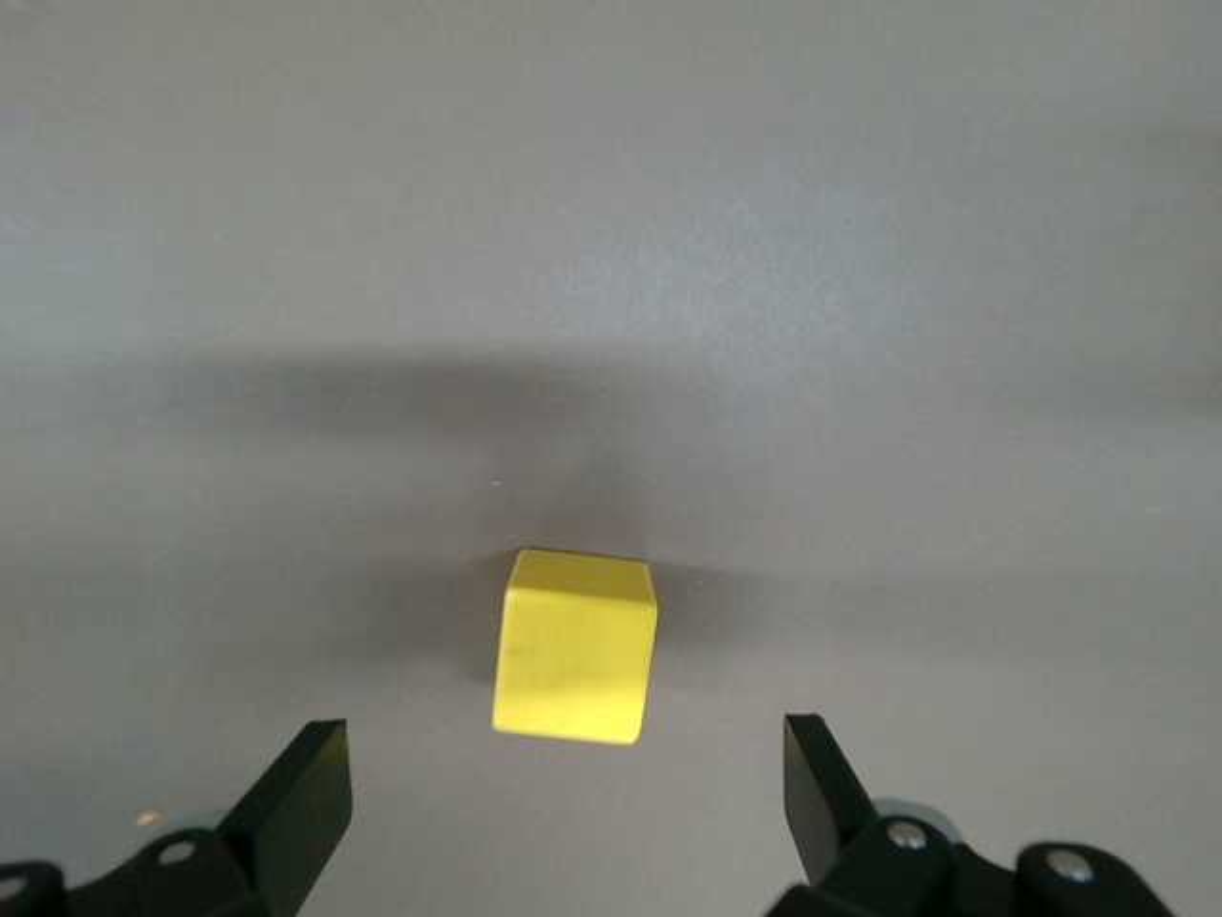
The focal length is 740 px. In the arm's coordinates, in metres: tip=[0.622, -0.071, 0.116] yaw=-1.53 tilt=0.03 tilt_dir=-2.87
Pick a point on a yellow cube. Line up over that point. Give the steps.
Yellow cube: pixel (571, 646)
Going straight down, the gripper lands at: (578, 615)
Gap right in the image ~ -0.002 m
Gap up in the image ~ -0.010 m
Image right, in the arm's axes = (cos(yaw), sin(yaw)) = (cos(-1.53), sin(-1.53)) = (0.041, -0.999)
Image up, in the arm's axes = (-sin(yaw), cos(yaw)) = (0.999, 0.041)
Move = gap right * image right + gap up * image up = -0.002 * (0.041, -0.999) + (-0.010) * (0.999, 0.041) = (-0.010, 0.002) m
Goal = tip + move = (0.622, -0.071) + (-0.010, 0.002) = (0.612, -0.069) m
Distance to move = sqrt((-0.010)**2 + 0.002**2) = 0.010 m
Lined up before the move (within 0.02 m)? 0.010 < 0.02, so yes
